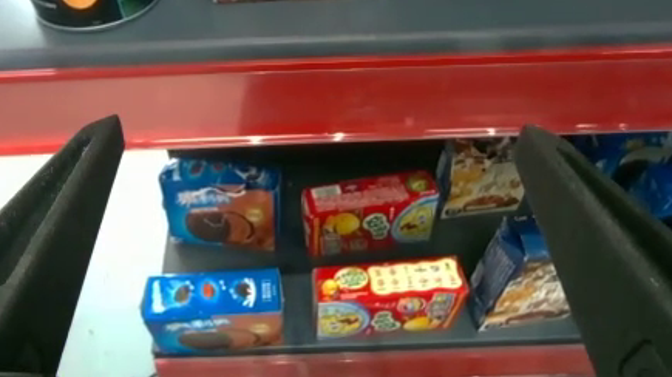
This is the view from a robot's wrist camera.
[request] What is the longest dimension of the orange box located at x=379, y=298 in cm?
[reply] Approximately 15.3 centimeters
